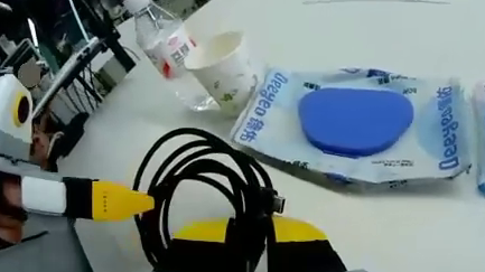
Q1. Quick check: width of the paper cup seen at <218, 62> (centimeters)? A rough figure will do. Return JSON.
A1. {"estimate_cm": 6}

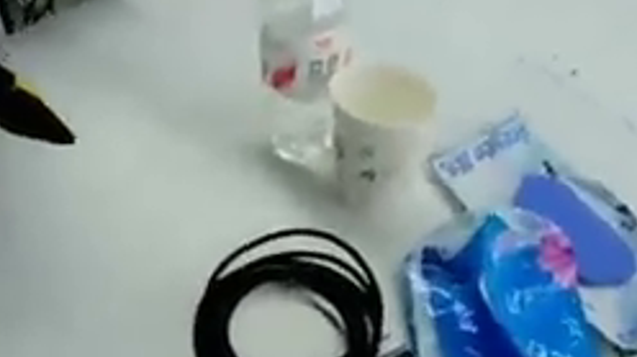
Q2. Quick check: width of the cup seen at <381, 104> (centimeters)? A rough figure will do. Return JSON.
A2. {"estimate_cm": 6}

